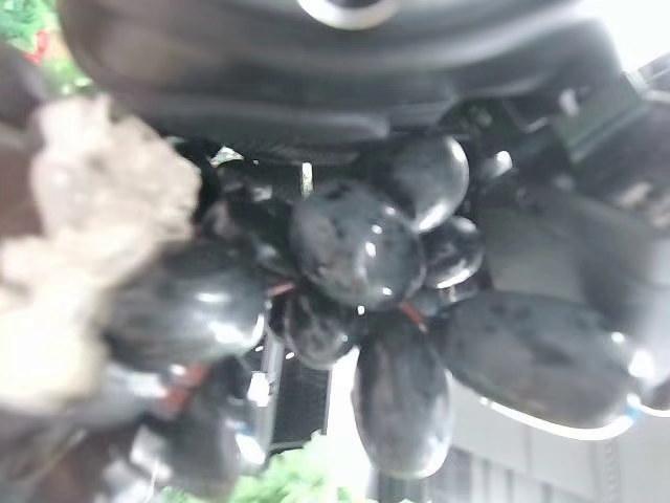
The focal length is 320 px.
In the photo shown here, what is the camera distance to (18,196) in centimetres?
6.7

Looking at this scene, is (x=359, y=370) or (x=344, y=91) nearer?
(x=344, y=91)

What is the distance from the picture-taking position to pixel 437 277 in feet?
0.26

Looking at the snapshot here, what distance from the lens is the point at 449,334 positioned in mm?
70

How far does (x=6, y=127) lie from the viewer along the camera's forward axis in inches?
2.74

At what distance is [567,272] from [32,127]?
117 mm

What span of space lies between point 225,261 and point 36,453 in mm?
55

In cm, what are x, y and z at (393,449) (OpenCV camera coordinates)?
(0.9, 4.2, 7.1)

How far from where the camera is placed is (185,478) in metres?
0.06

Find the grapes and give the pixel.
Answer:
(356,246)

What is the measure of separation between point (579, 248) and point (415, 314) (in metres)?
0.04

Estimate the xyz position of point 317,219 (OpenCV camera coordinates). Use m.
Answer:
(-0.007, -0.008, 0.066)

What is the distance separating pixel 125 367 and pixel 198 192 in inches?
1.71

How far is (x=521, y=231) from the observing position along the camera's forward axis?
2.72 inches

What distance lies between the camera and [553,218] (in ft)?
0.20

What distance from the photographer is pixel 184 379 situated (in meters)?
0.07

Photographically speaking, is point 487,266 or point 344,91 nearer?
point 344,91
